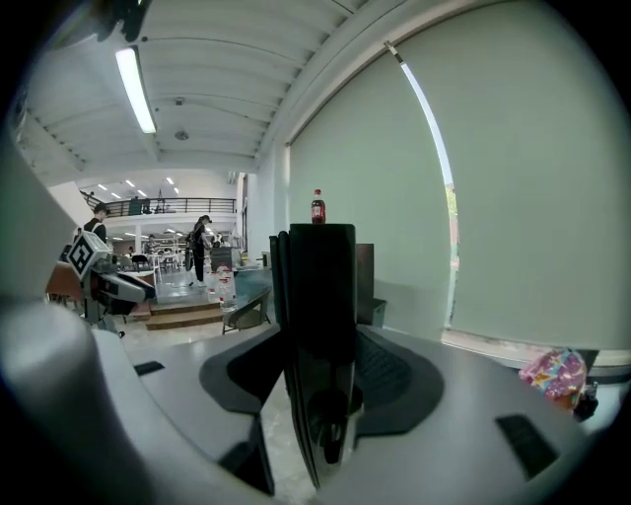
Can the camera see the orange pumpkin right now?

no

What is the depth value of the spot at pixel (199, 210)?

about 581.9 cm

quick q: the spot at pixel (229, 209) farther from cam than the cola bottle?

yes

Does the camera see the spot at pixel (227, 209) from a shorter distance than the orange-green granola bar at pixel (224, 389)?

no orange-green granola bar in this image

